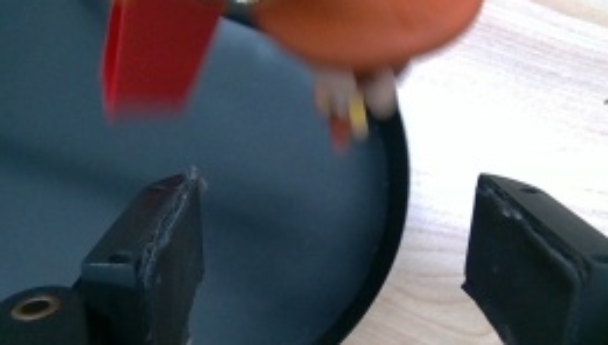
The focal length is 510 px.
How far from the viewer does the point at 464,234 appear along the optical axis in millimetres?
194

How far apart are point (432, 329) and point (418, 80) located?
0.318 feet

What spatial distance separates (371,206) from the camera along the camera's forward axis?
0.192 meters

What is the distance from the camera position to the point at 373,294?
0.588 ft

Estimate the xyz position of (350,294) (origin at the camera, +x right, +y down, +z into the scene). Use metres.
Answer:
(0.017, 0.045, 0.187)

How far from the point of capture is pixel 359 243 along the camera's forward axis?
0.190m

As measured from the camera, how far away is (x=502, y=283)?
0.092 m

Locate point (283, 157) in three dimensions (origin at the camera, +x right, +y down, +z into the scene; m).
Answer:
(-0.008, -0.006, 0.195)

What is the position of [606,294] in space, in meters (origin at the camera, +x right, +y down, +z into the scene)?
(0.042, 0.017, 0.070)

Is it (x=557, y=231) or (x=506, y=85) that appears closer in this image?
(x=557, y=231)

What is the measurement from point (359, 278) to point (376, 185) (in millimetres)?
36

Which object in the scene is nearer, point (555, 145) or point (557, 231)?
point (557, 231)

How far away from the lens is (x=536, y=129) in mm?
203

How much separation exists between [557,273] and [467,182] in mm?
125

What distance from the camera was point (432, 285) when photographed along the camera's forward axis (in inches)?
7.47

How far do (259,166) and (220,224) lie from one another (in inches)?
1.05

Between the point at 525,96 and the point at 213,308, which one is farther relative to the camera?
the point at 525,96

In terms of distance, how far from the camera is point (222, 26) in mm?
203

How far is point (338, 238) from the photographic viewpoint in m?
0.190

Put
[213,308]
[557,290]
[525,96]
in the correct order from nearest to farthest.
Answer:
1. [557,290]
2. [213,308]
3. [525,96]

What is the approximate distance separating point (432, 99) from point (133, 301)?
0.528ft

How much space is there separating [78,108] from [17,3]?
0.167 ft

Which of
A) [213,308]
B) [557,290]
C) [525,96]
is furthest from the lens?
[525,96]
